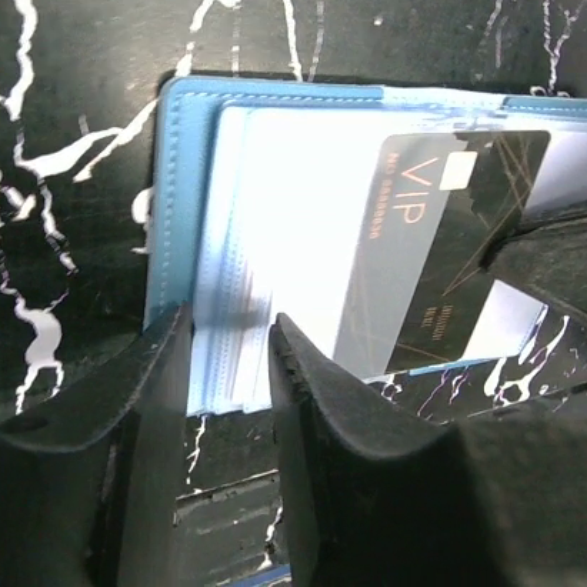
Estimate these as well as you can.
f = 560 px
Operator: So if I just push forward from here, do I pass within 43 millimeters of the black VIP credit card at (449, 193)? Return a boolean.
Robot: False
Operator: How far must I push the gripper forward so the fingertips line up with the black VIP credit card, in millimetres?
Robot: 32 millimeters
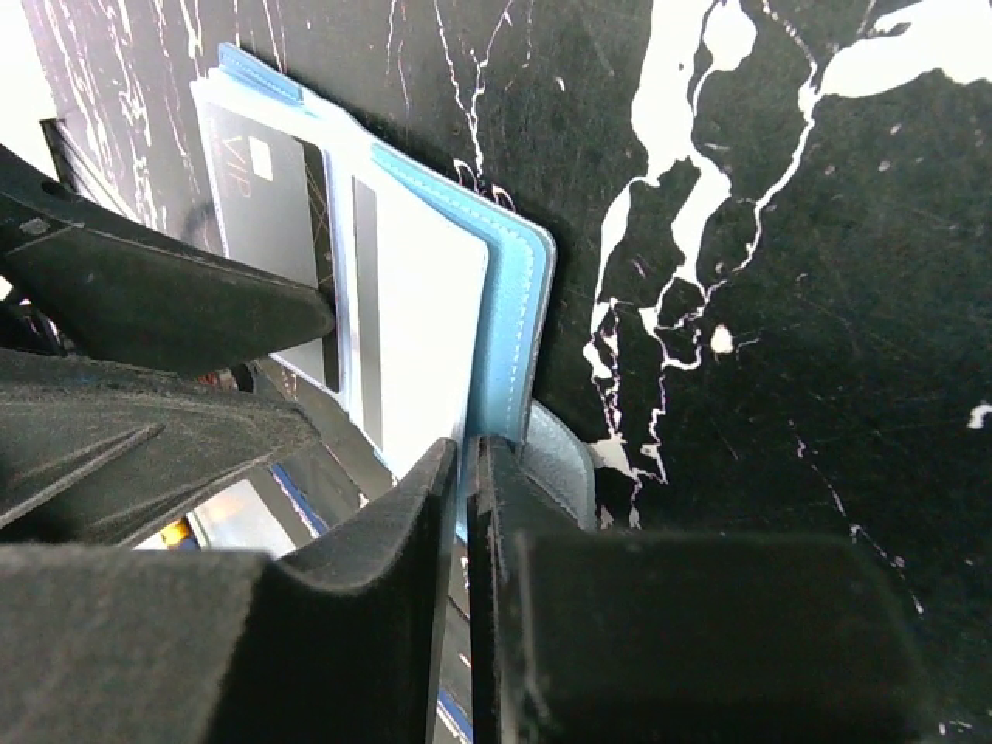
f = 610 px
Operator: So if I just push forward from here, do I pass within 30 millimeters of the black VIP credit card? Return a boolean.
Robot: False
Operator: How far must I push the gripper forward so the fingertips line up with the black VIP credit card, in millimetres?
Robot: 78 millimeters
